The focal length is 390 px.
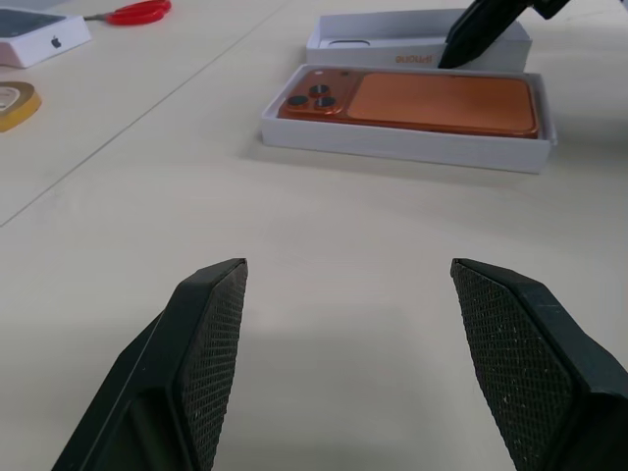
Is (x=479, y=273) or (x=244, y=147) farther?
(x=244, y=147)

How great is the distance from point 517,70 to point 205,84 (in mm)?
257

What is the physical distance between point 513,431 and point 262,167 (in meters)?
0.204

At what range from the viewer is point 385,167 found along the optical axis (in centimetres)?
23.4

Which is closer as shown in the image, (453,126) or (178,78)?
(453,126)

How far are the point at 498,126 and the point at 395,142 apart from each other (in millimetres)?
59

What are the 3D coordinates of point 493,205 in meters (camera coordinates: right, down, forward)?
(0.093, -0.016, 0.201)

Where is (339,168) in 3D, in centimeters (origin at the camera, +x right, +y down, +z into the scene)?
(1.5, -4.1, 23.7)

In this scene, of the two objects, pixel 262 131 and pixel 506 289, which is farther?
pixel 262 131

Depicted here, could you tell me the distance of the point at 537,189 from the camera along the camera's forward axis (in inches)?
8.15

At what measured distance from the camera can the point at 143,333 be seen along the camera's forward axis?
0.226 feet

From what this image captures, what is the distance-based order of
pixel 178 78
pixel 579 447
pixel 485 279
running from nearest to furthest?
pixel 579 447
pixel 485 279
pixel 178 78

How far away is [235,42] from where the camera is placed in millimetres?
418

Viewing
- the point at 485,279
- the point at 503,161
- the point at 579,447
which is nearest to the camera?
the point at 579,447

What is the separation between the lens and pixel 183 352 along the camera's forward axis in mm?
63

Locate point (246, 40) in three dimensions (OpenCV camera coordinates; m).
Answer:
(-0.074, -0.214, 0.420)

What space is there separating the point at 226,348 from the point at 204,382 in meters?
0.014

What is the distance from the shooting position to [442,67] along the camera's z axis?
29.9cm

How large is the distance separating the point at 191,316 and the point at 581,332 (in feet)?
0.222

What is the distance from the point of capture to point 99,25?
521mm

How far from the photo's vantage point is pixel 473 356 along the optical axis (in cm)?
9.2

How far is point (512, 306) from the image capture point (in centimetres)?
7.4

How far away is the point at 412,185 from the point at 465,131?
0.153ft
